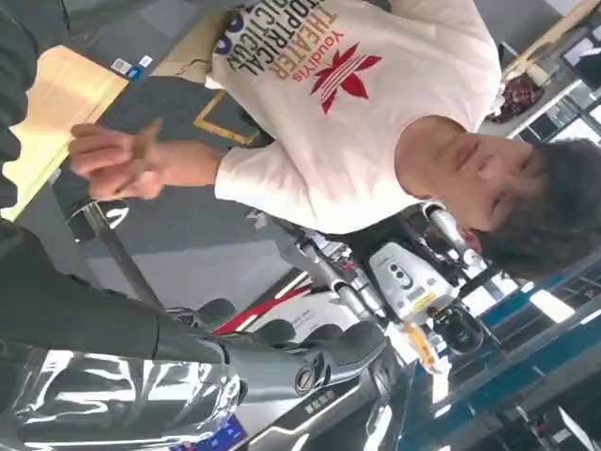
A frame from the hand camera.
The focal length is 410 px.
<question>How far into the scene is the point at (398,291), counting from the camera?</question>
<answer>Roughly 1876 mm from the viewpoint.</answer>
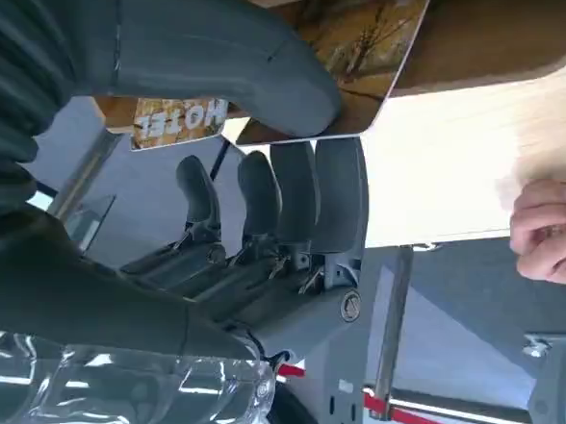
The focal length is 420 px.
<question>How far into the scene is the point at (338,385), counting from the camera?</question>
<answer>Roughly 1177 mm from the viewpoint.</answer>
